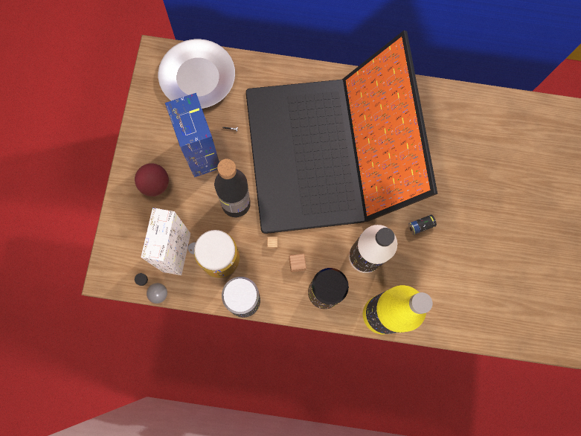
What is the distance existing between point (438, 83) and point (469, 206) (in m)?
0.283

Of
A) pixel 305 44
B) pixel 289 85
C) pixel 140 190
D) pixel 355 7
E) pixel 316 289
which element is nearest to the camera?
pixel 316 289

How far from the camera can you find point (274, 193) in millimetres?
1117

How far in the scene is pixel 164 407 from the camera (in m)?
1.653

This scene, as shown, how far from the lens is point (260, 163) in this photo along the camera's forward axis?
3.710 feet

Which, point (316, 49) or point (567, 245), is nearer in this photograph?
point (567, 245)

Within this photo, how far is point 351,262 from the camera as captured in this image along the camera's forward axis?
108.5 centimetres

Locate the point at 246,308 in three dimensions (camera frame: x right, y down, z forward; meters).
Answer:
(-0.077, 0.158, 0.953)

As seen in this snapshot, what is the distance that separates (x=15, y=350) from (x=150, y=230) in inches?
49.70

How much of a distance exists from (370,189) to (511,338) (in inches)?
15.88

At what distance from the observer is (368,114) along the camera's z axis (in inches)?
43.44

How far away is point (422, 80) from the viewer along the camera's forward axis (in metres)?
1.199

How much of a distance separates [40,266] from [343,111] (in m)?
1.327

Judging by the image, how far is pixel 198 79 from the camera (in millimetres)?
1179

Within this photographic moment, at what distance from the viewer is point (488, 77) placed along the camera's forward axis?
1.492 metres

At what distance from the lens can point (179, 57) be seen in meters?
1.183

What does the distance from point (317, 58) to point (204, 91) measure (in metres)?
0.470

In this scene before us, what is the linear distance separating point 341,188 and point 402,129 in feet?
0.593

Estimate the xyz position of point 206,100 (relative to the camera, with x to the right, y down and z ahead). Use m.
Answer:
(-0.180, -0.252, 1.160)

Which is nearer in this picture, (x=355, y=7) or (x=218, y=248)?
(x=218, y=248)

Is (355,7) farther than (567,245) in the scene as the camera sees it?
Yes

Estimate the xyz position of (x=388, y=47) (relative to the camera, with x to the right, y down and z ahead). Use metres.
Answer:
(0.190, -0.329, 1.055)

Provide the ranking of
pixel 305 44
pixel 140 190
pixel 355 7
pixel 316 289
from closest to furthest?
pixel 316 289
pixel 140 190
pixel 355 7
pixel 305 44
